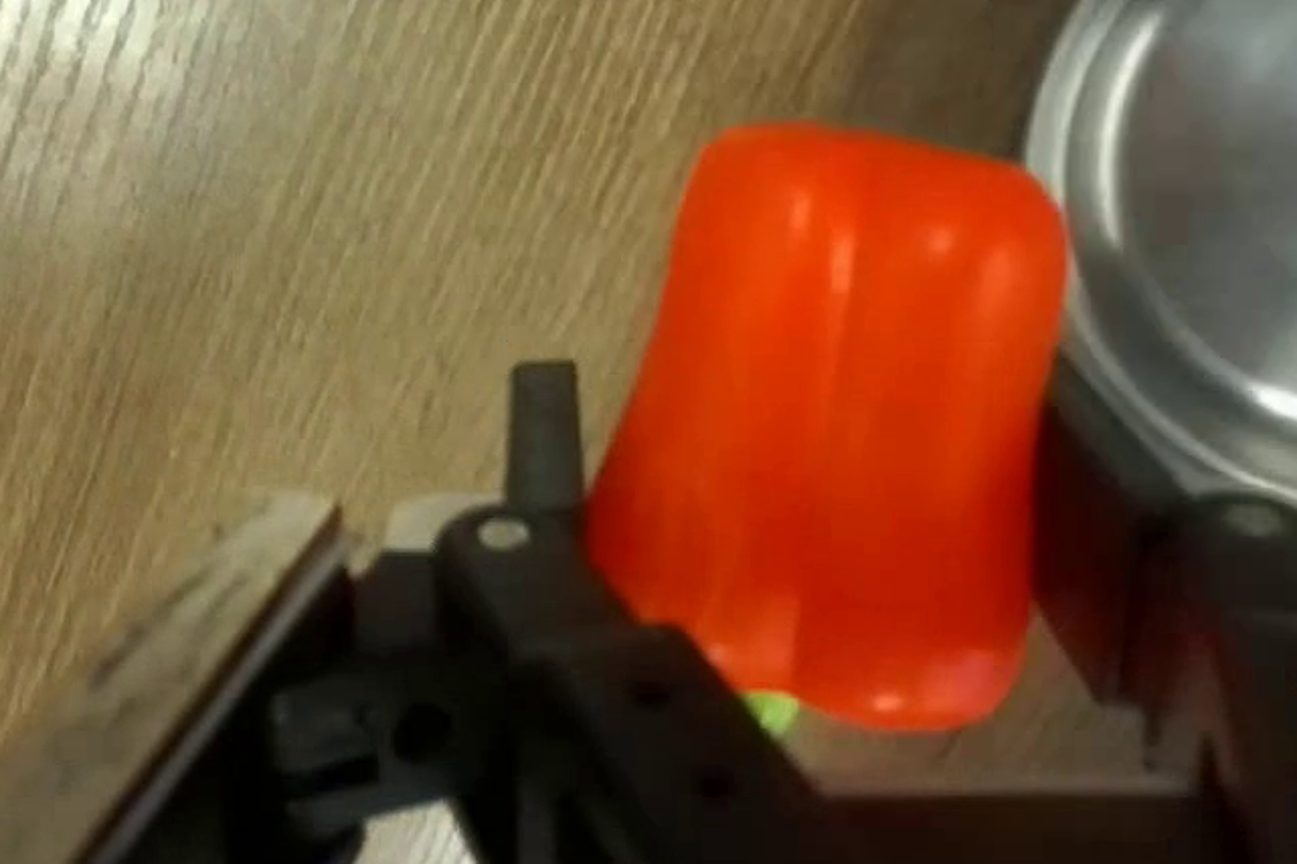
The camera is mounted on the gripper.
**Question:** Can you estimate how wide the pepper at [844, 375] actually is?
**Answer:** 1.6 inches

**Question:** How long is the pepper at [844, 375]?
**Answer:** 2.3 inches

